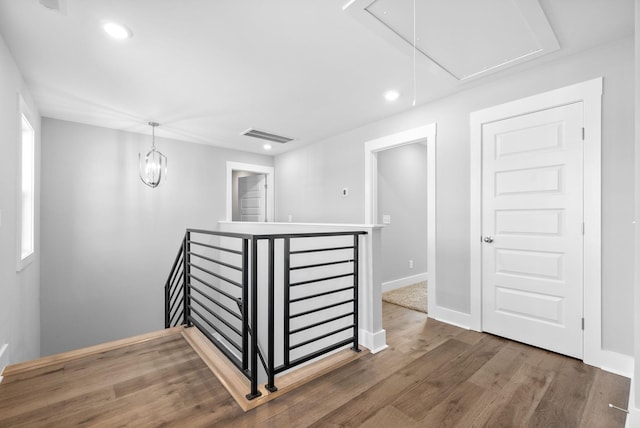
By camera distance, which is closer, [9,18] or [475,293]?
[9,18]

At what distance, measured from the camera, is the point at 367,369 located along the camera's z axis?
2.11 m

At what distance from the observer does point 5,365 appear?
207cm

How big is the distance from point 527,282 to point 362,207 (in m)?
2.02

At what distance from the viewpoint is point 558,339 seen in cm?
233

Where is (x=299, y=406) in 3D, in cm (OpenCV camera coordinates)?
(-12, 112, 169)

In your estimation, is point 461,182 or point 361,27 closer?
point 361,27

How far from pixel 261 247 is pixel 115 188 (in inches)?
92.9

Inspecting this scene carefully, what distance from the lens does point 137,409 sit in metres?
1.66

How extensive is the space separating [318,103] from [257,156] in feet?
8.61

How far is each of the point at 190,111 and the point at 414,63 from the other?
2539mm

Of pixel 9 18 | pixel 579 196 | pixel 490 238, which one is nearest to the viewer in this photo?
pixel 9 18

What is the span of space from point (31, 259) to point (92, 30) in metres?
2.54

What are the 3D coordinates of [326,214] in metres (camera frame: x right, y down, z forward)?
(0.10, 0.01, 4.58)

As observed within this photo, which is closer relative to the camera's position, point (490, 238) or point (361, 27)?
point (361, 27)

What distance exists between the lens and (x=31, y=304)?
3.13 metres

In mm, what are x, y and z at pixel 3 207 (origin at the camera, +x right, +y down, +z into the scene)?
(-2275, -47, 2090)

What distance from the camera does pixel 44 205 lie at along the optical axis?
362 cm

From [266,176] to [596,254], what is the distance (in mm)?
4871

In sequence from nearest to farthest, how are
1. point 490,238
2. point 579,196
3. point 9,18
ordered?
1. point 9,18
2. point 579,196
3. point 490,238

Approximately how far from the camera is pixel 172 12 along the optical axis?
1.78 meters

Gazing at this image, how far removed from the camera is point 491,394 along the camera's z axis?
182cm

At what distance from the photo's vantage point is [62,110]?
3.39m
